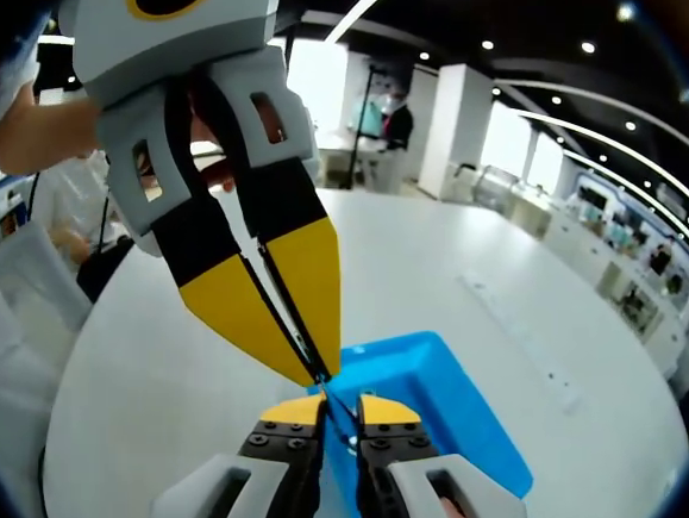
the point at (190, 411) depth value = 160 mm
the point at (463, 434) camera range = 157 mm
true distance the point at (463, 434) to the point at (475, 154) = 3792 mm
range to the point at (288, 292) = 80 mm
the point at (240, 157) distance to camera = 70 mm
camera-to-point at (514, 123) distance = 3055 mm
which farther the point at (382, 74) or the point at (475, 154) = the point at (475, 154)
point-to-point distance the point at (382, 74)–the point at (288, 292) = 1850 mm
